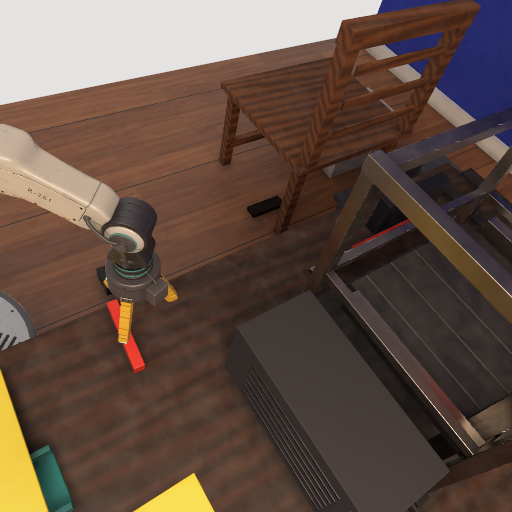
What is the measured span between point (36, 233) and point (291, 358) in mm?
1538

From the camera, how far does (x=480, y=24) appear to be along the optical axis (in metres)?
2.67

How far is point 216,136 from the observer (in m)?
2.47

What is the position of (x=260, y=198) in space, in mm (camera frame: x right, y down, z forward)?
(22, -282, 2262)

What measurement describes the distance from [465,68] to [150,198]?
2.10 metres

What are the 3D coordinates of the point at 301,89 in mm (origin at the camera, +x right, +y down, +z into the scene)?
(205, -750, 2078)

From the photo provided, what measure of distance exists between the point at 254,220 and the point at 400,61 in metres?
0.92

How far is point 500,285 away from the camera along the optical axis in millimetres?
527

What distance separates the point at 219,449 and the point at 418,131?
2.51m

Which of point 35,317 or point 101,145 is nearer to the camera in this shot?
point 35,317

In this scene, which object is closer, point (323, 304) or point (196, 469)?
point (196, 469)

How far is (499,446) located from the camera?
2.027 feet

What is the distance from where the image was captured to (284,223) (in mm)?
2072

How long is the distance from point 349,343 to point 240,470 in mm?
304

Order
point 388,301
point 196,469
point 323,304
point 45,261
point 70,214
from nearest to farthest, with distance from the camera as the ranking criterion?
point 70,214 < point 196,469 < point 388,301 < point 323,304 < point 45,261

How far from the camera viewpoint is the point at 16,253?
1.85m

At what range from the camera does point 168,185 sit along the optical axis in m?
2.21

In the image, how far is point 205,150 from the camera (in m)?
2.40

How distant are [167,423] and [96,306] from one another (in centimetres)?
102.9

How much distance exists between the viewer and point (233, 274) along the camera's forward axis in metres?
1.08

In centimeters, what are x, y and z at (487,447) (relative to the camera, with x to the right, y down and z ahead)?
(32.6, 27.0, 65.0)

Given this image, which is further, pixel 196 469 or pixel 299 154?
pixel 299 154

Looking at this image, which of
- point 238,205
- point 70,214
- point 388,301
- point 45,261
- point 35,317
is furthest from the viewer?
point 238,205
